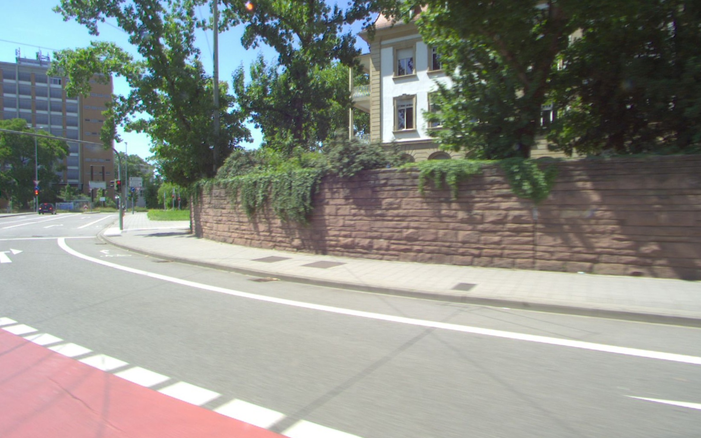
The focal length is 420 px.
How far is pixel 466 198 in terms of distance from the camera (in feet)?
33.6

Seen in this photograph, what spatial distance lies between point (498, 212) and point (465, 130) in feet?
18.1

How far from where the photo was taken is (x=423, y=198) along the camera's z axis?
35.5 ft

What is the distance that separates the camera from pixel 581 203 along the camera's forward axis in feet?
29.5

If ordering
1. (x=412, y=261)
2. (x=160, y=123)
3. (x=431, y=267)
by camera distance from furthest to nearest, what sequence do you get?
(x=160, y=123), (x=412, y=261), (x=431, y=267)

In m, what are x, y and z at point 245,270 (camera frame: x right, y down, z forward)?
(-2.65, 1.26, 10.77)

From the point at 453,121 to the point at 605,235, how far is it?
5.94 metres

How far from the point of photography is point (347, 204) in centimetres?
1218

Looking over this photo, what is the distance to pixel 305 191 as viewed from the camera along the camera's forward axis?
12752mm

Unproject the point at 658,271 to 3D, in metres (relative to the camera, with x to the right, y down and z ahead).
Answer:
(6.17, 1.02, 8.42)

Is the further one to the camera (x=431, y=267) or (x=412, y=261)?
(x=412, y=261)

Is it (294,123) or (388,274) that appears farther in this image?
(294,123)

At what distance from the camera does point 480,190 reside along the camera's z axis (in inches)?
395

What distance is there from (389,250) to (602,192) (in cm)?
518

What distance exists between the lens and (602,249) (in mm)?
8877

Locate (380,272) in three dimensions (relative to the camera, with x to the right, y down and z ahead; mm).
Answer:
(703, 1185, 9831)

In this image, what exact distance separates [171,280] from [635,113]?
1220cm

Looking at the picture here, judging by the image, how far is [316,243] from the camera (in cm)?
1297

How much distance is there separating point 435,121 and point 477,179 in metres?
3.49

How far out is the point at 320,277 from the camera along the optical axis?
9.52 meters

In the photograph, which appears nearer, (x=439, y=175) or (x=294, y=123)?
(x=439, y=175)

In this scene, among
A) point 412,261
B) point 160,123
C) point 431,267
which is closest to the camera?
point 431,267

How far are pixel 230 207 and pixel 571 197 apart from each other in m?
12.0
